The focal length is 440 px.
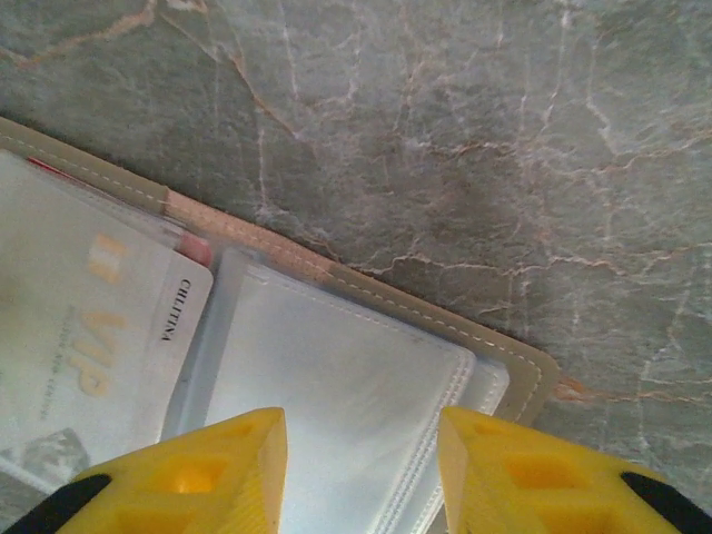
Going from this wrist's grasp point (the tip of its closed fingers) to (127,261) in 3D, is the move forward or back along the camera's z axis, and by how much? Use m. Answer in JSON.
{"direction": "forward", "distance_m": 0.017}

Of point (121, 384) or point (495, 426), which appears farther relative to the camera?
point (121, 384)

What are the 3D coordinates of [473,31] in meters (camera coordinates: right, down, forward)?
(0.023, -0.047, 0.087)

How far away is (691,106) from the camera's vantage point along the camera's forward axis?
0.277 ft

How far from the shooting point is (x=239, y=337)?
0.107 meters

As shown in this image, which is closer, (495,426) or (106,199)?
(495,426)

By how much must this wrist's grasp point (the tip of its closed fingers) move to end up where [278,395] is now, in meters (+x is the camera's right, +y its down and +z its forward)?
(-0.021, -0.002, 0.016)

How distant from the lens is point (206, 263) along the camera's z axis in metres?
0.105

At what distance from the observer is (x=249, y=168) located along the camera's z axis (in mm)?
103

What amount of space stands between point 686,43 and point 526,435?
79mm

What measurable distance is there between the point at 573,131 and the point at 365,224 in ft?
0.158

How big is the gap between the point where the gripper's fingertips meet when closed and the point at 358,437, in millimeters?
17

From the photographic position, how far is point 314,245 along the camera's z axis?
4.14 inches

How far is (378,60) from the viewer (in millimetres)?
92

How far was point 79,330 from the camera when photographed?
12.0 cm

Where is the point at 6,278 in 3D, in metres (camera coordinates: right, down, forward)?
(-0.101, 0.004, 0.122)

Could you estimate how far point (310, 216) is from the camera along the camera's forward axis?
0.103 meters

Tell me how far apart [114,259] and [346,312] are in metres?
0.063

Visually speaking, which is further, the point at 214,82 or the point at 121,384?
the point at 121,384

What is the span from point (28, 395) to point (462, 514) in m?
0.131

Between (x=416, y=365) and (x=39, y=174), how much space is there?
109mm

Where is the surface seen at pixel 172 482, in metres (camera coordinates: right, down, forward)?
(-0.031, 0.036, 0.072)

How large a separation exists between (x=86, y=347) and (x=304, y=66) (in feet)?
0.316

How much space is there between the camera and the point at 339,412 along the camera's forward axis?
10.7 centimetres

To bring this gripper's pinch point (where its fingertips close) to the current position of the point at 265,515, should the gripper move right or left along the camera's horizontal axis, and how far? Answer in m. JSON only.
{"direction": "left", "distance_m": 0.017}
